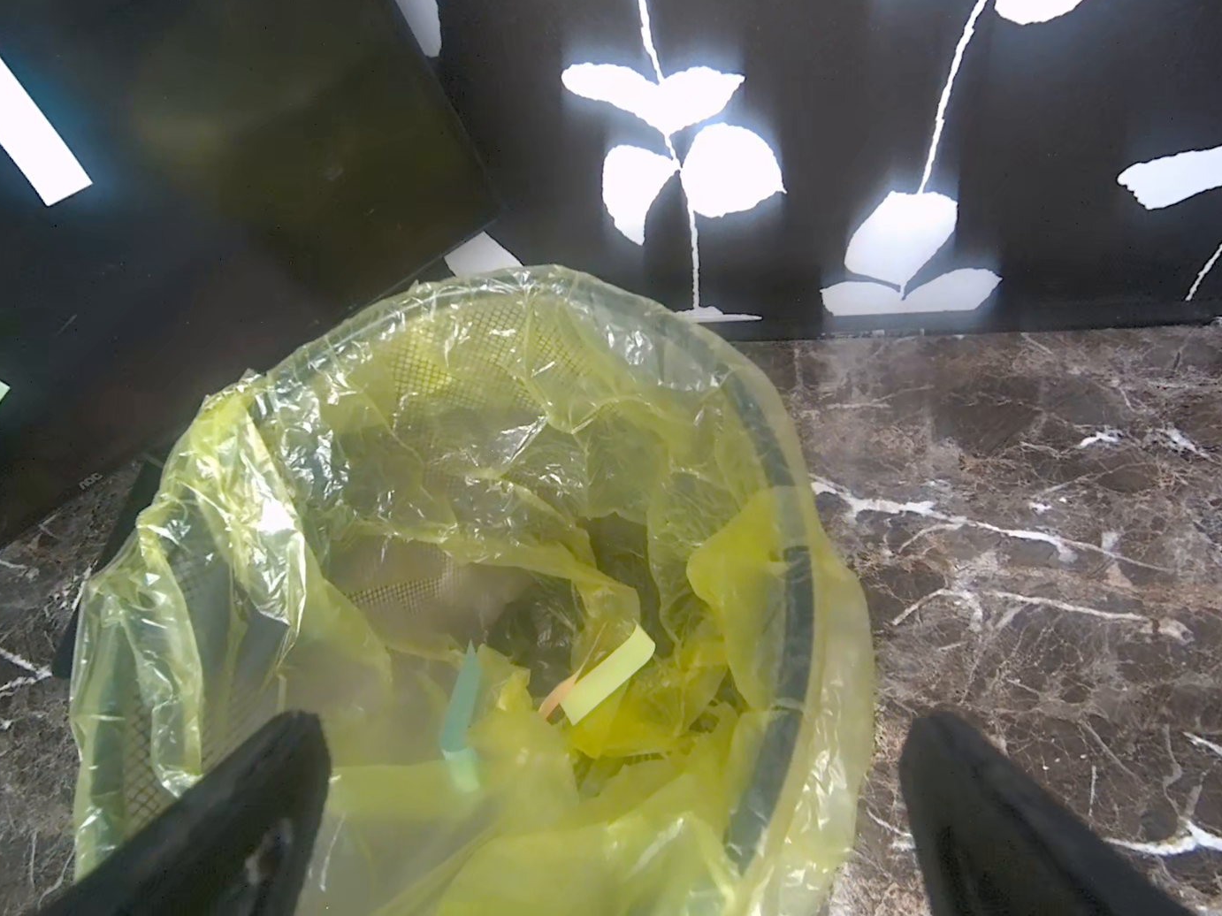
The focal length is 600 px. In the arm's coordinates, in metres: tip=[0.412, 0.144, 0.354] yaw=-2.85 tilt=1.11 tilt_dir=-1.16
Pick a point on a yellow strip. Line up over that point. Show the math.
Yellow strip: pixel (607, 672)
Going straight down, the gripper lands at: (677, 790)
Offset right in the picture ~ -0.069 m
Offset up in the picture ~ 0.077 m
Picture right, in the arm's axes = (cos(yaw), sin(yaw)) = (cos(-2.85), sin(-2.85)) = (-0.958, -0.287)
Picture up, in the arm's axes = (-sin(yaw), cos(yaw)) = (0.287, -0.958)
Move = offset right * picture right + offset up * picture up = -0.069 * (-0.958, -0.287) + 0.077 * (0.287, -0.958) = (0.088, -0.054) m
Goal = tip + move = (0.412, 0.144) + (0.088, -0.054) = (0.500, 0.090) m
Distance to move = sqrt(0.088**2 + (-0.054)**2) = 0.103 m
Already lined up (within 0.02 m)? 0.103 >= 0.02, so no
